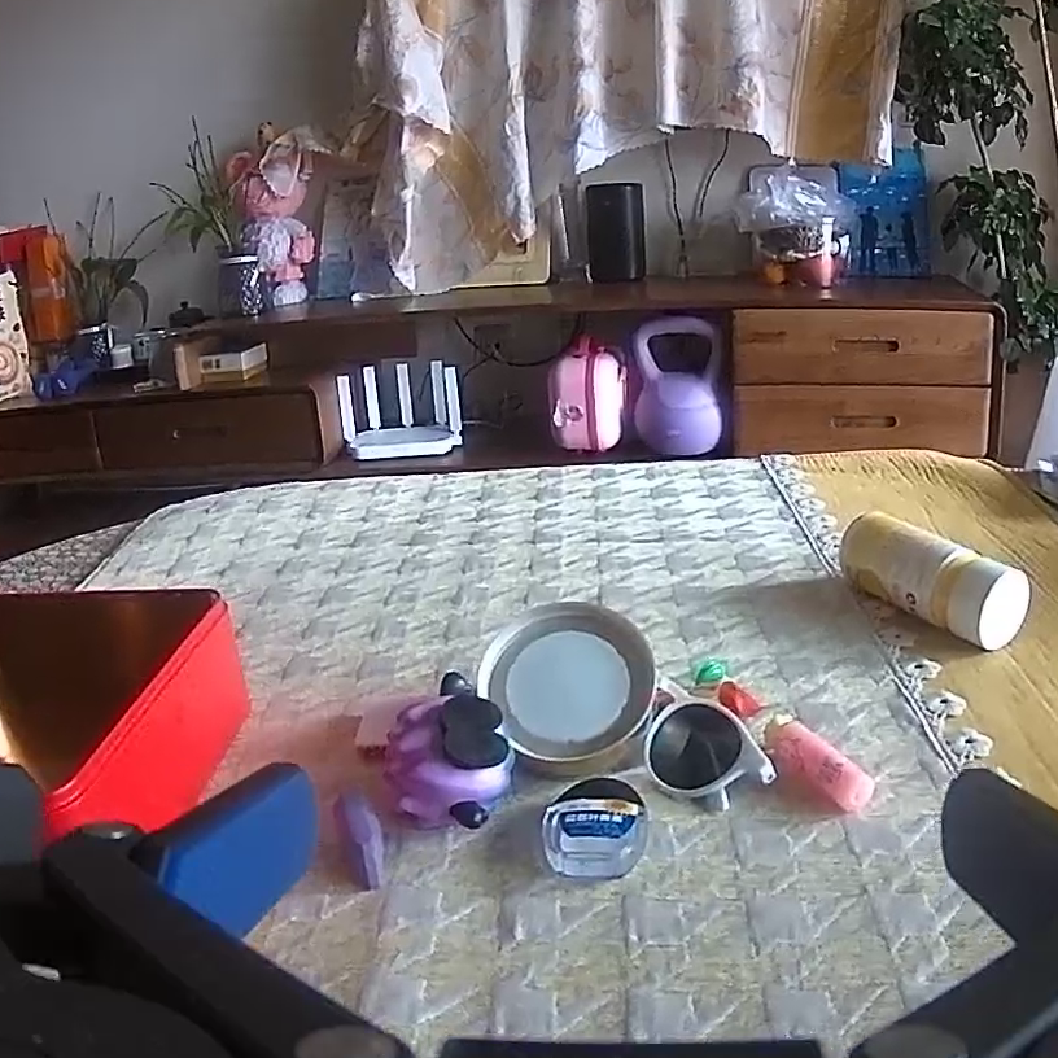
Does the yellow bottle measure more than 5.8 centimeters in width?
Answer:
No
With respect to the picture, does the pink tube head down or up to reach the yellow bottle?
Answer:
Up
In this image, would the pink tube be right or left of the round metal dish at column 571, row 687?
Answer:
Right
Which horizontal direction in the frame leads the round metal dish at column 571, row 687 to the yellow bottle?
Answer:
Right
